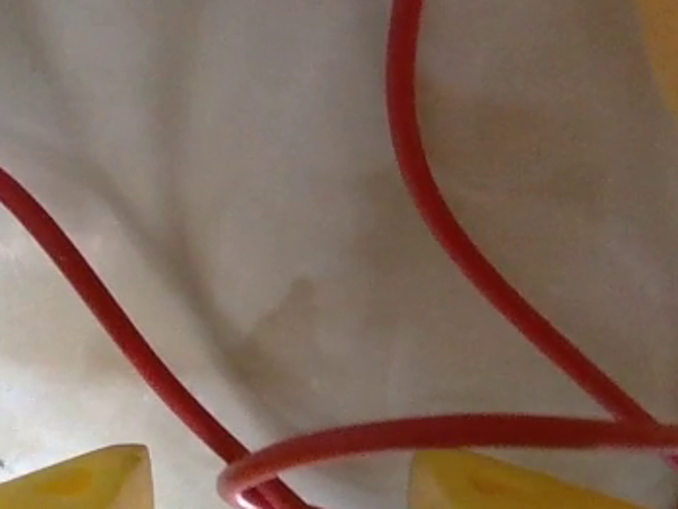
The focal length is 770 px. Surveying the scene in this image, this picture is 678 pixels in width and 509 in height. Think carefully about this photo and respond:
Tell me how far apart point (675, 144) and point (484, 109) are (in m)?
0.022

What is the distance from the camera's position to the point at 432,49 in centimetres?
8.6

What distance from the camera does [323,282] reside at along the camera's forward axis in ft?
0.329

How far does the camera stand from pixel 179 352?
0.347ft

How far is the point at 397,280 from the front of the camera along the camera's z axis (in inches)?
3.93

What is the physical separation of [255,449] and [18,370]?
0.036m

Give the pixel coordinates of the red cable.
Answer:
(432, 440)

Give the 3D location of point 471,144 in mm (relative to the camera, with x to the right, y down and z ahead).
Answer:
(15, -13, 91)

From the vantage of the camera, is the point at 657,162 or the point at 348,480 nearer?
the point at 657,162

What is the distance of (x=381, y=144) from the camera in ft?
0.299

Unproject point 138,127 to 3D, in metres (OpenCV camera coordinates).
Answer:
(-0.024, -0.015, 0.091)

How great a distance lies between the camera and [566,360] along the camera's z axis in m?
0.104

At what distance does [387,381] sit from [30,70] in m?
0.062

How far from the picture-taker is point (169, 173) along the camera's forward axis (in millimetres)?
93

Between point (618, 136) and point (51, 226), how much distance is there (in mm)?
71

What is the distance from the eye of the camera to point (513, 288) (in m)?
0.100
